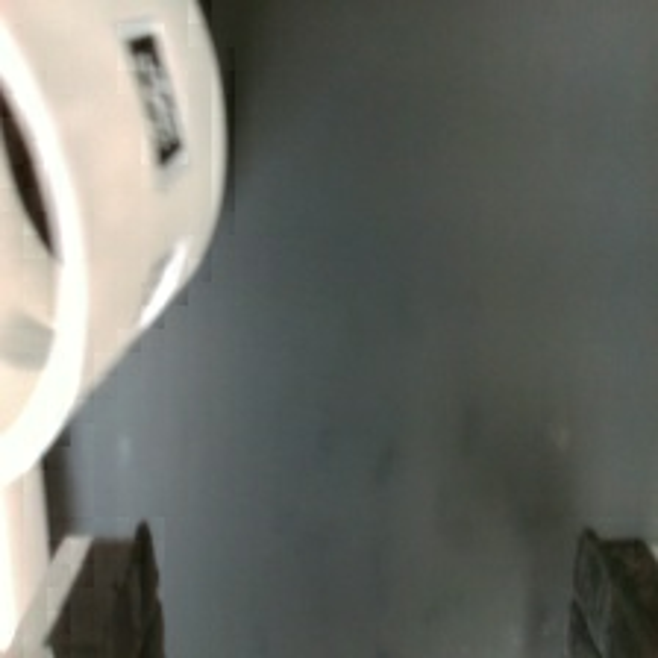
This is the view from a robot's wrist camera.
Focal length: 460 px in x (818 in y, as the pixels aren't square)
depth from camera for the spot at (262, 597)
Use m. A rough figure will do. roughly 0.23 m
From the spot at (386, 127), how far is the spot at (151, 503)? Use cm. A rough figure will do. roughly 14 cm
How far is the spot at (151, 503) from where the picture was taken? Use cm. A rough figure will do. roughly 21 cm
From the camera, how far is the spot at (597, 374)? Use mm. roughly 218 mm
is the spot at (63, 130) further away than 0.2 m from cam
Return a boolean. false
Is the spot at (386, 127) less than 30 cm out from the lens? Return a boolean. true
